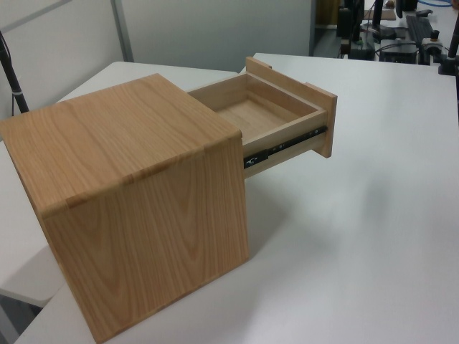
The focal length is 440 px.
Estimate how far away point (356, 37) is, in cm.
105.1
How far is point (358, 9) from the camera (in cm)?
95.5
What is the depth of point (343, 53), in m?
0.99
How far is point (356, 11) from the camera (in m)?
0.96
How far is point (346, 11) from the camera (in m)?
0.92
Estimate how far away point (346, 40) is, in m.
0.96
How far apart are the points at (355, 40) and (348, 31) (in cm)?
13.1
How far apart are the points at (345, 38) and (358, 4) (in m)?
0.09
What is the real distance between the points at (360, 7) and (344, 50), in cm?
10.0
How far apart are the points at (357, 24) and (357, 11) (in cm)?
8.2
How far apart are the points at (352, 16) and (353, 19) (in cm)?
0.9
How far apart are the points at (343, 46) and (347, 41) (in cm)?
1.4
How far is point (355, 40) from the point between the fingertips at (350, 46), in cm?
4.3
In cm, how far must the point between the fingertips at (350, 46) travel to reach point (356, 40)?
4.3
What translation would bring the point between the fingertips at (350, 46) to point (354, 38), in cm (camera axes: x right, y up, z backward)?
1.8, 2.9, -2.8
